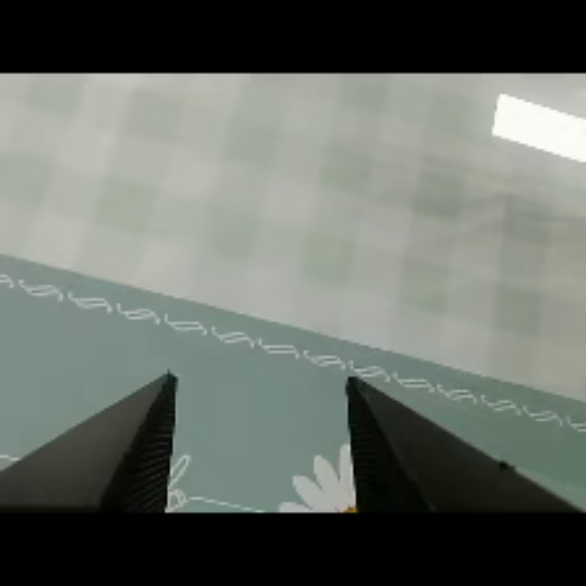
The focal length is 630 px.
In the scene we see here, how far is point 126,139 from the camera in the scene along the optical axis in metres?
0.481

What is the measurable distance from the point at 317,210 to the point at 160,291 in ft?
0.449

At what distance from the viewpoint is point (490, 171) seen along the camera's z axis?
522 millimetres

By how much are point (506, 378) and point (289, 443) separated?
0.175 metres

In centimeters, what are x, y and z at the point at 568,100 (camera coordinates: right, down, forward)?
(26.0, -17.8, 55.1)

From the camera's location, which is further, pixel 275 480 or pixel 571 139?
pixel 571 139

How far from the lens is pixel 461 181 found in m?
0.515

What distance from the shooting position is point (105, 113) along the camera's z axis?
19.06 inches

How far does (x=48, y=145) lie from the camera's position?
47.0 centimetres

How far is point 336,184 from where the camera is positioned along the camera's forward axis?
497 mm

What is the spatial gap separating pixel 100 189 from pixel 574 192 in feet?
1.268

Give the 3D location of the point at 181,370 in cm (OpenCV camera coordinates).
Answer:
(-6.4, 4.7, 44.1)

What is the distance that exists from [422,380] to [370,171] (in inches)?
6.74

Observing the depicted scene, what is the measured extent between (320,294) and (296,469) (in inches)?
5.06

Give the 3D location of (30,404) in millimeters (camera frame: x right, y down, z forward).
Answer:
(-162, 68, 419)

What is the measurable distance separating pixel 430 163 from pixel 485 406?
0.200m

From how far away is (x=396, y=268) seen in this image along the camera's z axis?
48.6cm

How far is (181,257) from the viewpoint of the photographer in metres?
0.462

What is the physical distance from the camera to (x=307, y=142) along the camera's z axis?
1.651 feet
